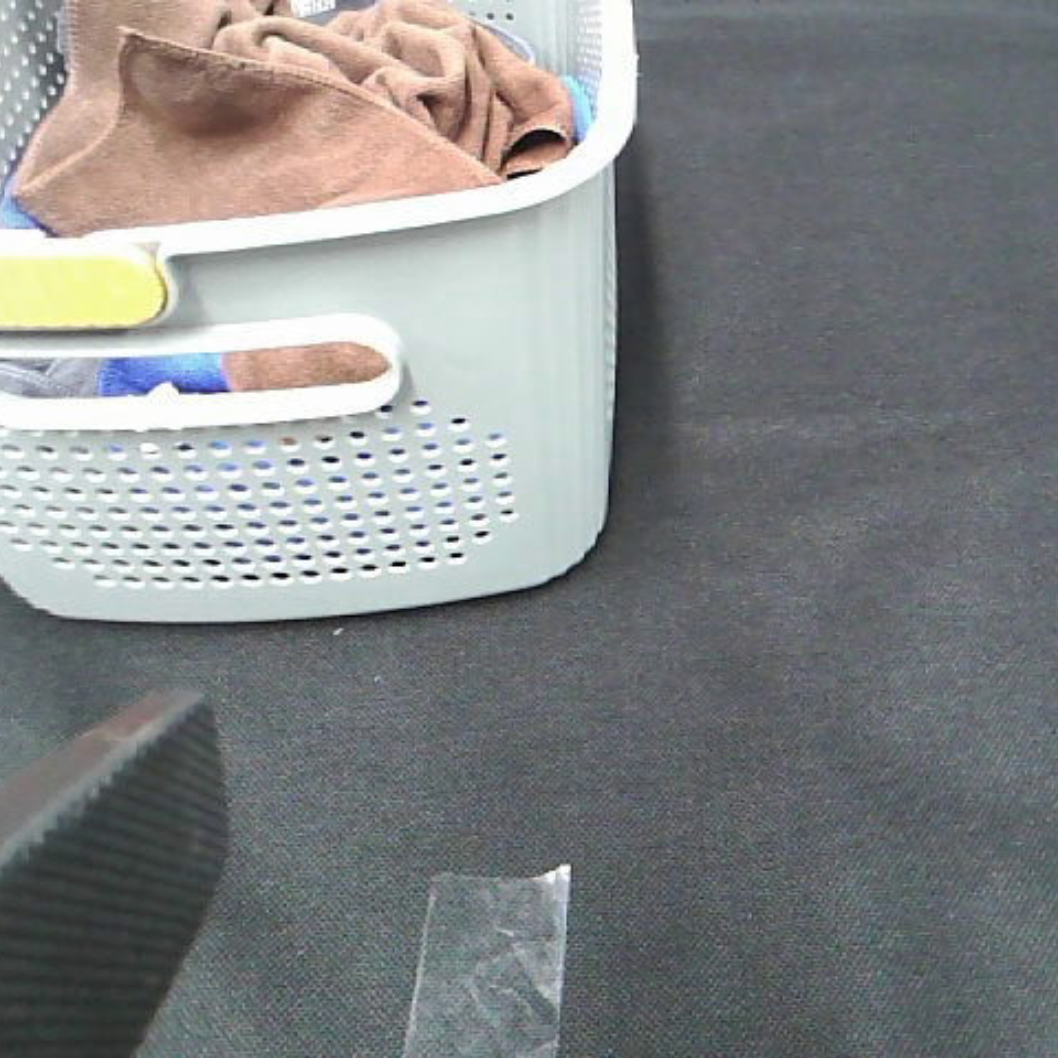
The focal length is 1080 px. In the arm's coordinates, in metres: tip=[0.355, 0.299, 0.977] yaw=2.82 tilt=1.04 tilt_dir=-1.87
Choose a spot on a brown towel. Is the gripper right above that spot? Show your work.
Brown towel: at (285, 100)
Where the gripper would land: below the picture
Offset right in the picture ~ -0.155 m
Offset up in the picture ~ 0.357 m
Picture right, in the arm's axes = (cos(yaw), sin(yaw)) = (cos(2.82), sin(2.82)) = (-0.949, 0.316)
Picture up, in the arm's axes = (-sin(yaw), cos(yaw)) = (-0.316, -0.949)
Move = offset right * picture right + offset up * picture up = -0.155 * (-0.949, 0.316) + 0.357 * (-0.316, -0.949) = (0.034, -0.388) m
Target = tip + move = (0.355, 0.299) + (0.034, -0.388) = (0.389, -0.089) m
Length of the move = sqrt(0.034**2 + (-0.388)**2) = 0.389 m
Lined up (within 0.02 m)? 0.389 >= 0.02, so no
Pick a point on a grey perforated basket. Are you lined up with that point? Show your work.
Grey perforated basket: at (351, 472)
Where the gripper would land: below the picture
Offset right in the picture ~ -0.096 m
Offset up in the picture ~ 0.164 m
Picture right, in the arm's axes = (cos(yaw), sin(yaw)) = (cos(2.82), sin(2.82)) = (-0.949, 0.316)
Picture up, in the arm's axes = (-sin(yaw), cos(yaw)) = (-0.316, -0.949)
Move = offset right * picture right + offset up * picture up = -0.096 * (-0.949, 0.316) + 0.164 * (-0.316, -0.949) = (0.039, -0.186) m
Target = tip + move = (0.355, 0.299) + (0.039, -0.186) = (0.394, 0.113) m
Length of the move = sqrt(0.039**2 + (-0.186)**2) = 0.190 m
Lined up (within 0.02 m)? 0.190 >= 0.02, so no
